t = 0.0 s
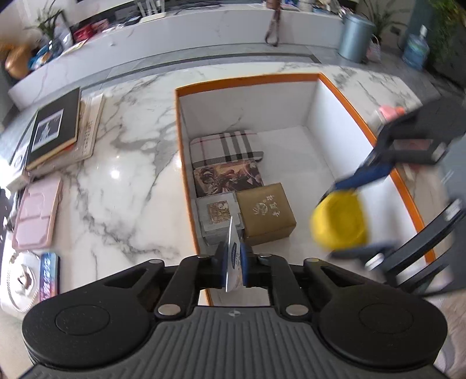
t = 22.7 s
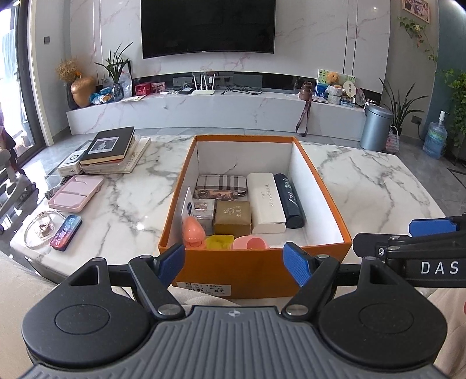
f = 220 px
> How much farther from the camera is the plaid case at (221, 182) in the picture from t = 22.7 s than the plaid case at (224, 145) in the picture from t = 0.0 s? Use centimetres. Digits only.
14.2
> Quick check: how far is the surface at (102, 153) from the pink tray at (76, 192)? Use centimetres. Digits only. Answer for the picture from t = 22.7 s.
14.2
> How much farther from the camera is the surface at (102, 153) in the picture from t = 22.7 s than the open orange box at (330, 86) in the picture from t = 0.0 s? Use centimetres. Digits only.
26.2
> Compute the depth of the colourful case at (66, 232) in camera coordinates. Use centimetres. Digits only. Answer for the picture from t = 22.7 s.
33.5
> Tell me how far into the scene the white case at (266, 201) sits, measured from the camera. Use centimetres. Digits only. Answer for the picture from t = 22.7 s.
39.6
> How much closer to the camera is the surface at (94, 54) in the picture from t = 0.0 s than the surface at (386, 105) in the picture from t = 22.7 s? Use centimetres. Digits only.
54.5
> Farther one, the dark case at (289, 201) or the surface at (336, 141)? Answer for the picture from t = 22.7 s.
surface at (336, 141)
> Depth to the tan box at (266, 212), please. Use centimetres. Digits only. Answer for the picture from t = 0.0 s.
23.6
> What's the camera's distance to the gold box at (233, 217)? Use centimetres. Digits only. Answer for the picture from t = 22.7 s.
33.9
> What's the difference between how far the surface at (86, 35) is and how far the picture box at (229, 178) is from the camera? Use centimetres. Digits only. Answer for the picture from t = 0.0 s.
80.0
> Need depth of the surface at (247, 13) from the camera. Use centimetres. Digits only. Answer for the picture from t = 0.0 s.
114.3
